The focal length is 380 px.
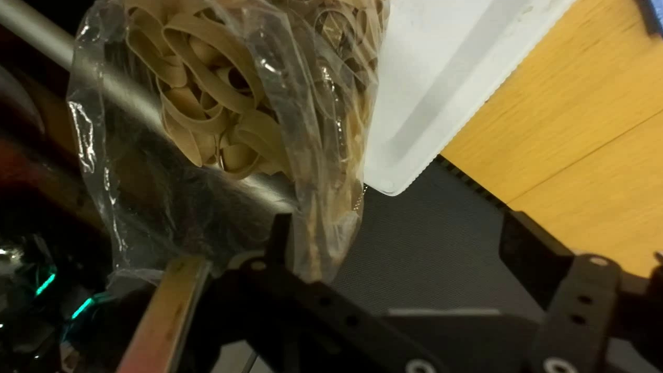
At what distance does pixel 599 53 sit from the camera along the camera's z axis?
39.7cm

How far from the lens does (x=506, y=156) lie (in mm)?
502

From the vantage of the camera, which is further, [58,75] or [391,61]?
[58,75]

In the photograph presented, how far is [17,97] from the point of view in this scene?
2.654 feet

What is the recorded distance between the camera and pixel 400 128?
356 mm

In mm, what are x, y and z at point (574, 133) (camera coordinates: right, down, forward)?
(290, -63, 459)

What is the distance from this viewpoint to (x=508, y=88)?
0.448 meters

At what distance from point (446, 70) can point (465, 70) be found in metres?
0.015

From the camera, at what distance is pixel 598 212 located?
0.516 meters

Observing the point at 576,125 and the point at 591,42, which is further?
the point at 576,125

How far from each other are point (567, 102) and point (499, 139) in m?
0.083

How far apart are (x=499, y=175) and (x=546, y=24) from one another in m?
0.288

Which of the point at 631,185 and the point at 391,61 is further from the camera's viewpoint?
the point at 631,185

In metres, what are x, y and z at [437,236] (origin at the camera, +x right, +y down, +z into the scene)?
(0.141, 0.067, 0.511)

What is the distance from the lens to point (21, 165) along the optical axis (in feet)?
3.257

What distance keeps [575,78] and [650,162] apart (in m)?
0.146

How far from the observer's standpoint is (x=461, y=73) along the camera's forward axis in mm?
306
